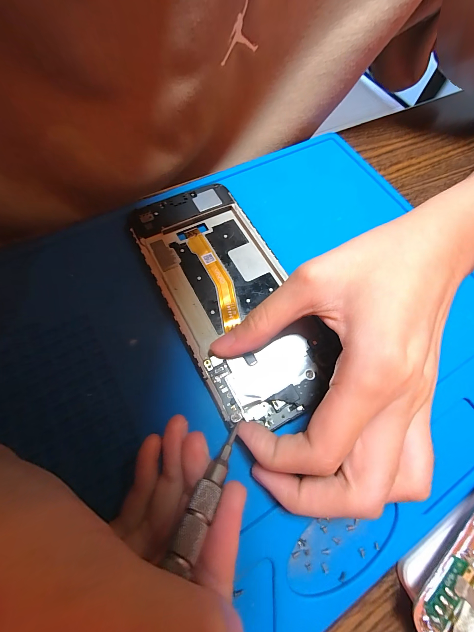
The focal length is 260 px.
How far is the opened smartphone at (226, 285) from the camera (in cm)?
14.9
